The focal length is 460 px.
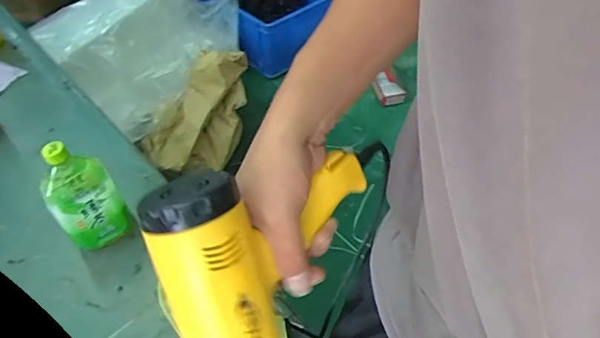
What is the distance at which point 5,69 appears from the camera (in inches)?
46.00

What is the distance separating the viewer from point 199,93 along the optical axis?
1.655 meters

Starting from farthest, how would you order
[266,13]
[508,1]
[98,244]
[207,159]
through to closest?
[266,13], [207,159], [98,244], [508,1]

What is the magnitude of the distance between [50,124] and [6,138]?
0.308 feet

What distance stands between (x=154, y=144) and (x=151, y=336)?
3.556ft

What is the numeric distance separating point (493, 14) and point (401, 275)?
31.9cm

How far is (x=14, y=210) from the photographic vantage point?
2.769 feet

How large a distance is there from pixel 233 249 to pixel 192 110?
4.659ft

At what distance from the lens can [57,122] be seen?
1012 millimetres

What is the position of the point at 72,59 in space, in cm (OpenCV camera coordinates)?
(-87.8, -42.2, 177.1)

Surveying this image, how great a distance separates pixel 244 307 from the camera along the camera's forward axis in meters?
0.320

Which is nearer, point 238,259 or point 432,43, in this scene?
point 432,43

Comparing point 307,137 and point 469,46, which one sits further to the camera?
point 307,137

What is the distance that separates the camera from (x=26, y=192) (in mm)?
885

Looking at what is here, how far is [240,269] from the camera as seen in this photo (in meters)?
0.315

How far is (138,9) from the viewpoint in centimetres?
202.2

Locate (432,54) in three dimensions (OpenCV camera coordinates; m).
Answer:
(0.070, -0.060, 0.242)

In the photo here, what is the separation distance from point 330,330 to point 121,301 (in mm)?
327

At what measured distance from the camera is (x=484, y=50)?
0.212 metres

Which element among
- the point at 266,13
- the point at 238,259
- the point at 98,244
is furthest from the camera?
the point at 266,13

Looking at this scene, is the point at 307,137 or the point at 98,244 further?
the point at 98,244

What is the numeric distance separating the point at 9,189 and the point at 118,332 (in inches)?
15.58

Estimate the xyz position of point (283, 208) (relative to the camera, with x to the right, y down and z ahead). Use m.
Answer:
(-0.013, 0.030, 0.347)
